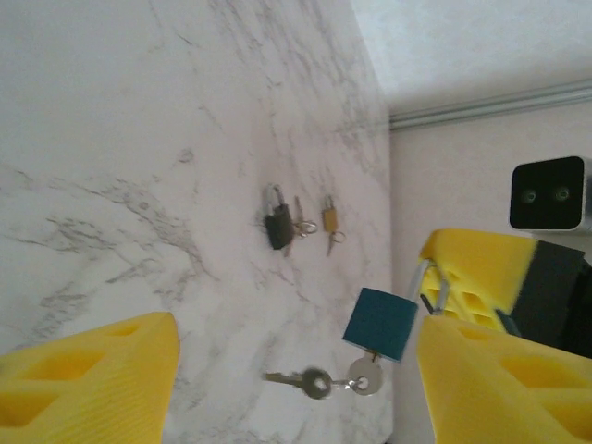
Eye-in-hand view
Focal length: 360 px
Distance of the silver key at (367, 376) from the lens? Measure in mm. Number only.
143
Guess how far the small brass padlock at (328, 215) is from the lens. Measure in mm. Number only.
411
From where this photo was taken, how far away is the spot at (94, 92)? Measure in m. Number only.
0.158
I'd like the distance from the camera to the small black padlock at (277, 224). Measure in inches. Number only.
11.2
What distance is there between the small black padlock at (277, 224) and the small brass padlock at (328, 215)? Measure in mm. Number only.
136
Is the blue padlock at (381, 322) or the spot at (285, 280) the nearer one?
blue padlock at (381, 322)
